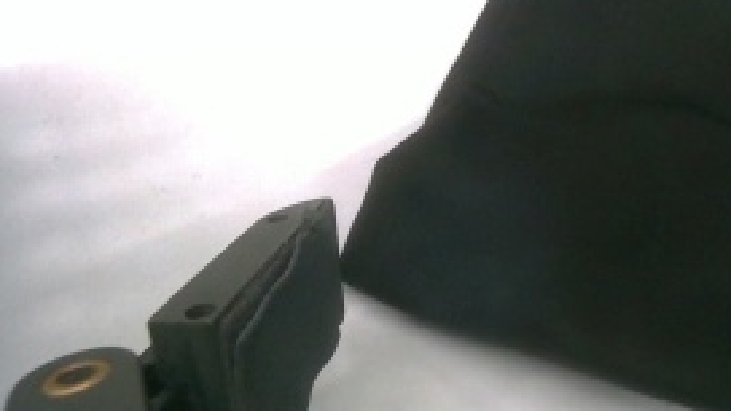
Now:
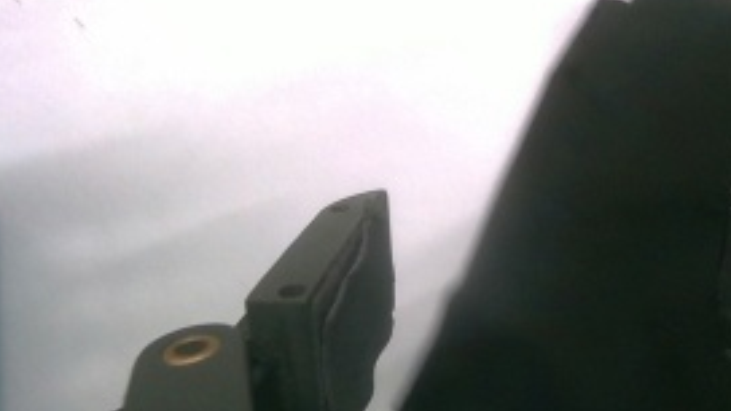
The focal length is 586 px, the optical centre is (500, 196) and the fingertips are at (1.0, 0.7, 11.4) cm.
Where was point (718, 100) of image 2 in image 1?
[655, 3]
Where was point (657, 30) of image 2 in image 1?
out of view
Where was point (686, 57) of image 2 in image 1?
out of view
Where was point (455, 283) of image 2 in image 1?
[394, 158]
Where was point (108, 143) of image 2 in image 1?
[66, 58]
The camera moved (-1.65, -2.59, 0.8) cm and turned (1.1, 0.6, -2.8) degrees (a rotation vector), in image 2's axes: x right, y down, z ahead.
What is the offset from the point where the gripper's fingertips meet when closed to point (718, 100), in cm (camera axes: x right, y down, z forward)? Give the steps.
In image 1: (655, 3)
Lens distortion: small
Corrected for the turn = (655, 3) rotated by (-1.1, -0.6, 2.8) degrees = (656, 23)
Disparity in y = 23 - 100 = -77 px
Pixels from centre = 23 - 196 = -173 px
Depth = (focal length * move down - pixels from centre * move ahead) / disparity = (586 * (-2.59) - (-173) * 0.8) / (-77) = (-1517.74 - (-138.4)) / (-77) = -1379.34 / (-77) = 17.9 cm
Right of the camera = (x - centre x) * depth / focal length = (718 - 500) * 17.9 / 586 = 6.7 cm
Down from the camera = (y - centre y) * depth / focal length = (100 - 196) * 17.9 / 586 = -2.9 cm
From the fingertips = (right, down, depth) - fingertips = (6.7, -2.9, 17.9) - (1.0, 0.7, 11.4) = (5.7, -3.6, 6.5) cm
Between the fingers? no
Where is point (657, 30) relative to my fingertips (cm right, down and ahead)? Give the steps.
In image 1: out of view, so can't triangulate
Depth by eye ≈ 18.8 cm
Right of the camera = (x - centre x) * depth / focal length = (657 - 500) * 18.8 / 586 = 5.0 cm
Down from the camera = (y - centre y) * depth / focal length = (30 - 196) * 18.8 / 586 = -5.3 cm
From the fingertips = (right, down, depth) - fingertips = (5.0, -5.3, 18.8) - (1.0, 0.7, 11.4) = (4.0, -6.0, 7.4) cm
Between the fingers? no
